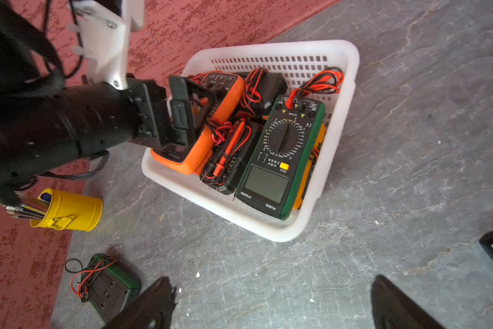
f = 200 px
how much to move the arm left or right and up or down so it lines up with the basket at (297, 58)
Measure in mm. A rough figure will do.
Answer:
The offset is 43 millimetres right and 94 millimetres up.
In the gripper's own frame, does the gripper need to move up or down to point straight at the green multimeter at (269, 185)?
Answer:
For pointing at the green multimeter at (269, 185), the required vertical shift in the gripper frame is down.
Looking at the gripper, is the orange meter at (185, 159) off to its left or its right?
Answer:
My answer: left.
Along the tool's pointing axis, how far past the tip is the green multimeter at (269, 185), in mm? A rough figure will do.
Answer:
191 millimetres forward.
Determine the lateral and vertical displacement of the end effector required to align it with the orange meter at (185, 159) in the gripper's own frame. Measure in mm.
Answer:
The in-plane displacement from the gripper axis to the orange meter at (185, 159) amounts to 114 millimetres left and 20 millimetres down.
